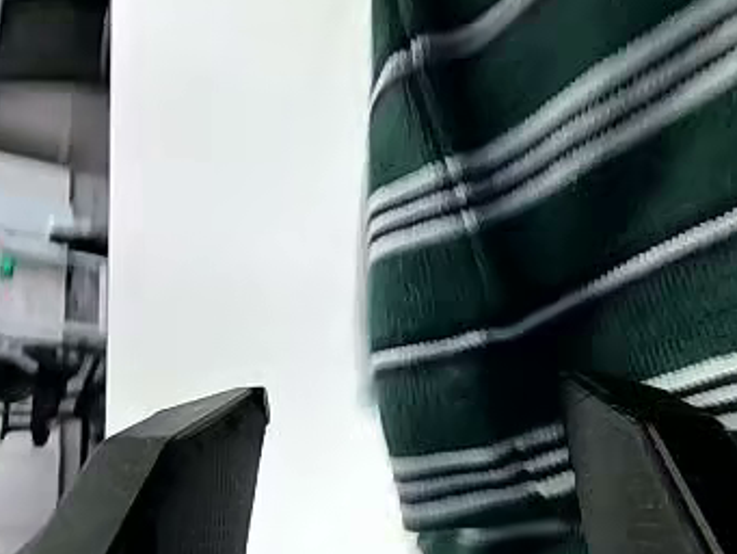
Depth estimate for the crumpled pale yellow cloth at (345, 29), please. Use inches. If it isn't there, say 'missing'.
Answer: missing
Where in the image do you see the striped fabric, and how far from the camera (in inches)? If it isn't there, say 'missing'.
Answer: (699, 98), 3.6 inches
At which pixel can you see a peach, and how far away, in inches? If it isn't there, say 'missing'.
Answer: missing
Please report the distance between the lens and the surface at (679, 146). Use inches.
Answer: Looks like 3.6 inches.
